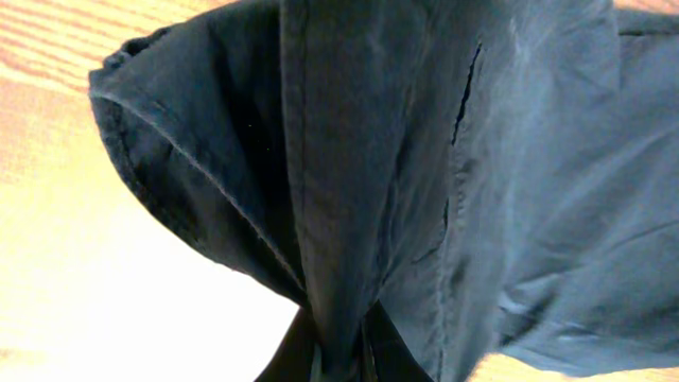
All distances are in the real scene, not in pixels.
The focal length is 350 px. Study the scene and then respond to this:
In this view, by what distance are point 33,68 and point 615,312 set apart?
1.623ft

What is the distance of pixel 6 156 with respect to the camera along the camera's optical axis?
240 millimetres

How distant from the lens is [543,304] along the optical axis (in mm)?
288

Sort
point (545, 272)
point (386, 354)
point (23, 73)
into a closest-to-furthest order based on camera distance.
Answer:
1. point (386, 354)
2. point (23, 73)
3. point (545, 272)

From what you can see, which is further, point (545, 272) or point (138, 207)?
point (545, 272)

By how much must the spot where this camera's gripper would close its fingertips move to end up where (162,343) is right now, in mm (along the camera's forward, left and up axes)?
(165, 136, -81)

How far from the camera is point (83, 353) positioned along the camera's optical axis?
253mm

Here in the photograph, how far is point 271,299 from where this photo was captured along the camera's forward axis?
10.57 inches

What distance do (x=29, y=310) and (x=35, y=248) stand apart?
0.04 metres

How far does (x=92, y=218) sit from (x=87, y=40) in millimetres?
127

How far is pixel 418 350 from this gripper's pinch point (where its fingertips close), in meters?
0.18

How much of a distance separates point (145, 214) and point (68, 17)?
0.485ft

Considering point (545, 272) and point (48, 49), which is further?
point (545, 272)

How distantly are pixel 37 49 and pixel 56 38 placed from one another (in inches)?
0.58

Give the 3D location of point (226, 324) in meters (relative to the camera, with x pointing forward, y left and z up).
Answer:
(0.265, 0.090, -0.102)

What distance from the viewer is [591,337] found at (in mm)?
291

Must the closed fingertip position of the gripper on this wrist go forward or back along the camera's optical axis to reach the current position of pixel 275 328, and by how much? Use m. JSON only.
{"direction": "forward", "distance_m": 0.175}

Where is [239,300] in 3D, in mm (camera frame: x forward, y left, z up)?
(265, 80, -84)

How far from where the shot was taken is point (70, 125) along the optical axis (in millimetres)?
243

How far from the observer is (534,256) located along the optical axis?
289mm

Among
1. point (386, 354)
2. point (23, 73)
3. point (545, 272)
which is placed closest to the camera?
point (386, 354)

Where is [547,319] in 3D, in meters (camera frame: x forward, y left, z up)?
(0.288, -0.173, -0.108)

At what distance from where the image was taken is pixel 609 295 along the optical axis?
11.65 inches

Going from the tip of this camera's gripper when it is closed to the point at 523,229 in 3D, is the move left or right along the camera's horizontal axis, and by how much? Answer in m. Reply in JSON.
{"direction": "right", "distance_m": 0.153}

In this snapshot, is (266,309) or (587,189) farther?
(587,189)

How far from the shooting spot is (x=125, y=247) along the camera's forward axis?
0.25 metres

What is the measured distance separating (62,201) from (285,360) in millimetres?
268
